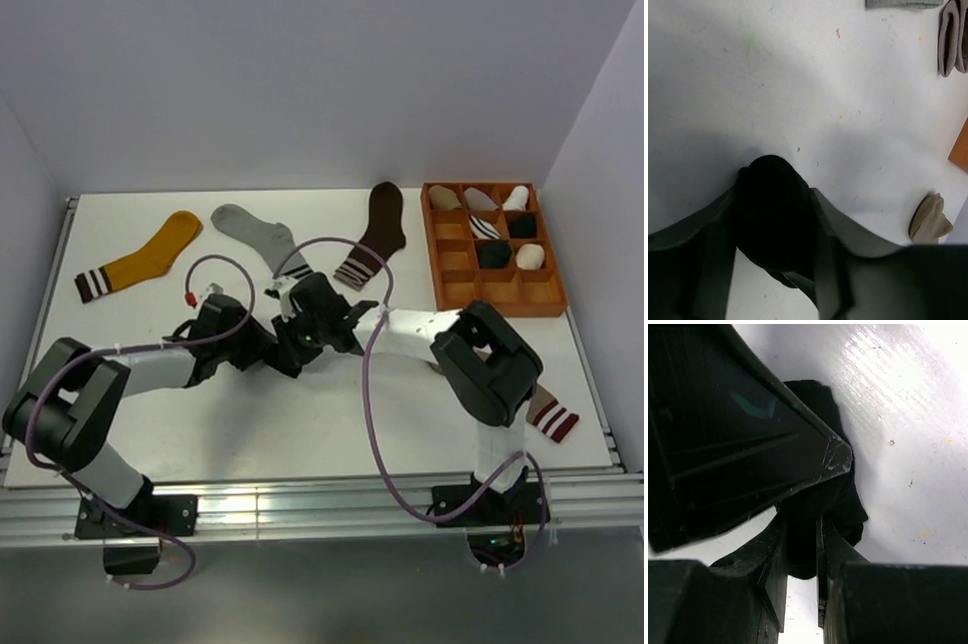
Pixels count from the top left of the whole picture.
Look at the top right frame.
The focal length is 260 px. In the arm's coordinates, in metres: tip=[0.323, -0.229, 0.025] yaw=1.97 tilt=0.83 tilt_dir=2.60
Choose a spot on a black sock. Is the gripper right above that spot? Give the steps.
Black sock: pixel (771, 227)
Where the gripper would land: (758, 182)
Gap right in the picture ≈ -0.018 m, after correcting for the viewing angle (in raw pixels, the point is right of the landing spot)
Gap up in the picture ≈ -0.003 m
Picture right, in the arm's axes = (cos(yaw), sin(yaw)) = (cos(1.97), sin(1.97)) = (-0.389, 0.921)
Picture up, in the arm's axes = (-sin(yaw), cos(yaw)) = (-0.921, -0.389)
Move = gap right * picture right + gap up * picture up = -0.018 * (-0.389, 0.921) + (-0.003) * (-0.921, -0.389) = (0.010, -0.015) m
Target = tip + move = (0.323, -0.229) + (0.010, -0.015) = (0.333, -0.244) m
Length of the move = sqrt(0.010^2 + (-0.015)^2) = 0.018 m
Lined up (within 0.02 m)? 0.018 < 0.02, so yes
